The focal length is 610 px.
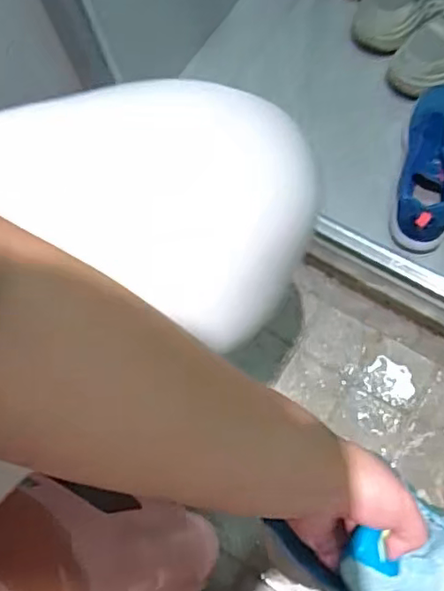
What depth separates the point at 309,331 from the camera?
0.871 meters

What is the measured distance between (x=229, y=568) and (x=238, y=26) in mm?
819

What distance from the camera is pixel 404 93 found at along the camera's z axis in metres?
0.980

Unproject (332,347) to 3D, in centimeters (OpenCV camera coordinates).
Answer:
(15.7, 7.3, 85.8)

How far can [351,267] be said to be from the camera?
0.866 metres

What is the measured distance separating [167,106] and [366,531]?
0.313m

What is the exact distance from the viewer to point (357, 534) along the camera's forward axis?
421 mm

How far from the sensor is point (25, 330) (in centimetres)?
25.1

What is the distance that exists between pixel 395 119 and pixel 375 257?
0.296 m

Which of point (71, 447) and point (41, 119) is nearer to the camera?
point (71, 447)

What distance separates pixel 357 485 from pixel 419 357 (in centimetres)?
50.6

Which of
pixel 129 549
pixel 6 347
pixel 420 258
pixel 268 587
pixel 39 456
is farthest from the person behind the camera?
pixel 420 258

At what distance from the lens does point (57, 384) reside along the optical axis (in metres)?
0.265

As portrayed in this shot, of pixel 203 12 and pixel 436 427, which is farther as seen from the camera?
pixel 203 12

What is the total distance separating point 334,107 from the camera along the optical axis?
1.015 meters

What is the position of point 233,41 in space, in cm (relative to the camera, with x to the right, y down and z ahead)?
(2.0, -42.0, 100.4)

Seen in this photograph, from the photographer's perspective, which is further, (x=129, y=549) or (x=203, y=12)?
(x=203, y=12)

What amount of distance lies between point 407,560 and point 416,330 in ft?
1.579

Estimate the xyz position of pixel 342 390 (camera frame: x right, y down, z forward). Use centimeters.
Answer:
(16.8, 13.1, 83.6)

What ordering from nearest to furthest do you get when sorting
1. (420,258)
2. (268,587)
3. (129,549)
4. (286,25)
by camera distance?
1. (129,549)
2. (268,587)
3. (420,258)
4. (286,25)

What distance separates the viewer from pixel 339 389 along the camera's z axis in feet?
2.747

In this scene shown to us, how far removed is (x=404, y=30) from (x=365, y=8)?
0.082 m

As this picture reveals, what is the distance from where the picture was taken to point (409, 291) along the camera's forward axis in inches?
33.01
